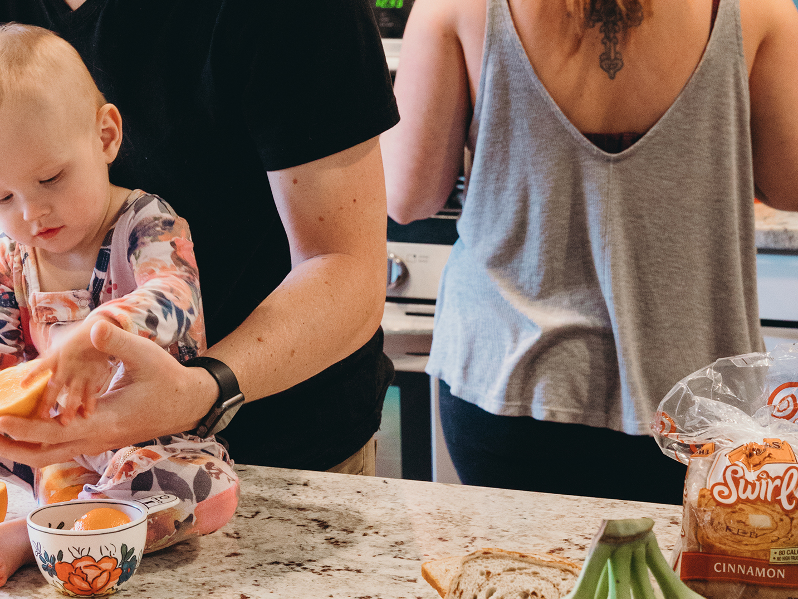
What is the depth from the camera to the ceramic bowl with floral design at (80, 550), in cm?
147.5
